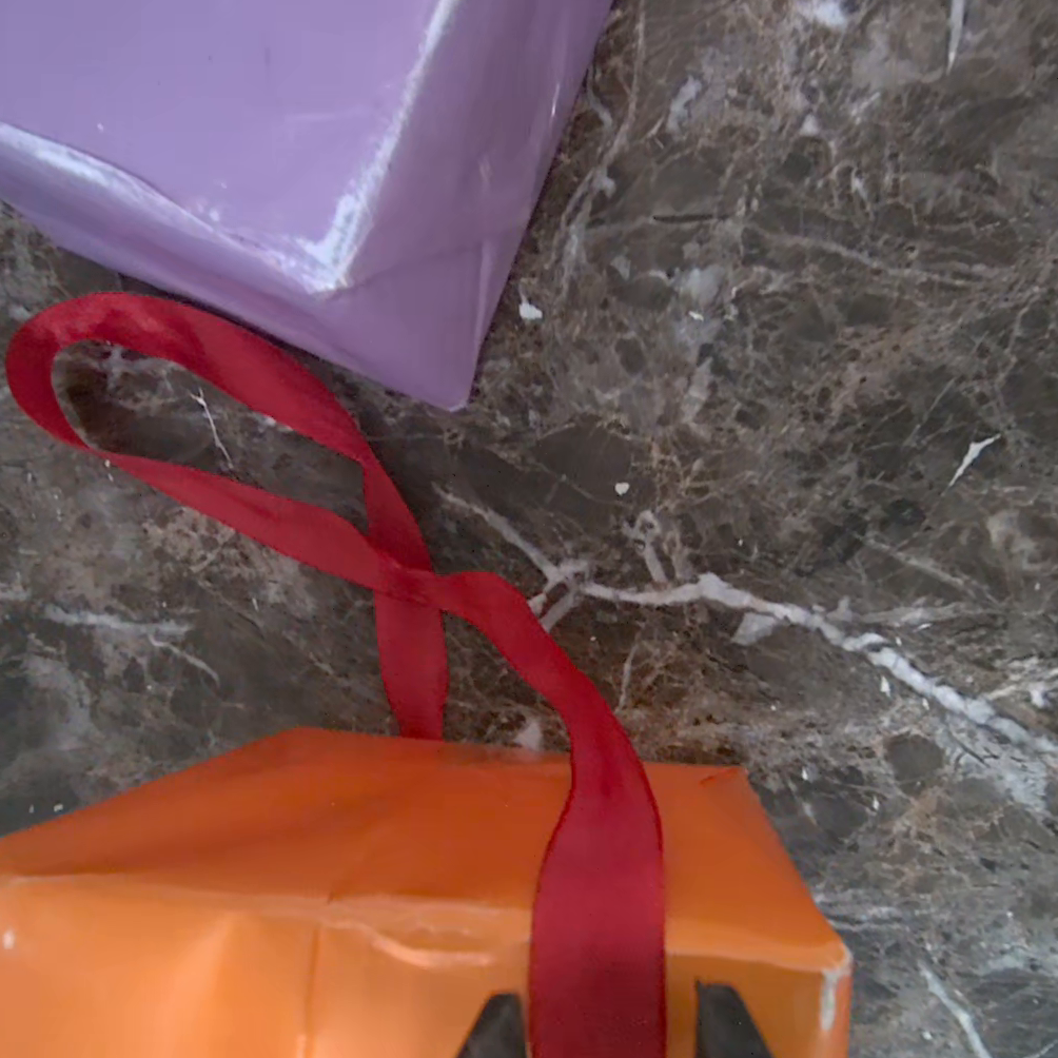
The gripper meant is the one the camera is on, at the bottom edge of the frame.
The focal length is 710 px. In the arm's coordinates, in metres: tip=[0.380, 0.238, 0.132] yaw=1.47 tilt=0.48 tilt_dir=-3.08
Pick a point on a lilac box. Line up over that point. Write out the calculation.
Lilac box: pixel (293, 157)
Spot straight below the gripper: (614, 1012)
Gap right in the image ≈ -0.066 m
Gap up in the image ≈ 0.135 m
Image right, in the arm's axes = (cos(yaw), sin(yaw)) = (cos(1.47), sin(1.47)) = (0.101, 0.995)
Image up, in the arm's axes = (-sin(yaw), cos(yaw)) = (-0.995, 0.101)
Move = gap right · image right + gap up · image up = -0.066 · (0.101, 0.995) + 0.135 · (-0.995, 0.101) = (-0.141, -0.052) m
Target = tip + move = (0.380, 0.238) + (-0.141, -0.052) = (0.239, 0.186) m
Length of the move = √((-0.141)² + (-0.052)²) = 0.150 m
Lined up to begin with (within 0.02 m)? 0.150 ≥ 0.02, so no
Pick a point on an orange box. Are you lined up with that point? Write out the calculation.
Orange box: pixel (245, 942)
Spot straight below the gripper: (614, 1012)
Gap right in the image ≈ -0.056 m
Gap up in the image ≈ 0.006 m
Image right, in the arm's axes = (cos(yaw), sin(yaw)) = (cos(1.47), sin(1.47)) = (0.101, 0.995)
Image up, in the arm's axes = (-sin(yaw), cos(yaw)) = (-0.995, 0.101)
Move = gap right · image right + gap up · image up = -0.056 · (0.101, 0.995) + 0.006 · (-0.995, 0.101) = (-0.012, -0.055) m
Target = tip + move = (0.380, 0.238) + (-0.012, -0.055) = (0.368, 0.183) m
Length of the move = √((-0.012)² + (-0.055)²) = 0.056 m
Lined up (within 0.02 m)? 0.056 ≥ 0.02, so no
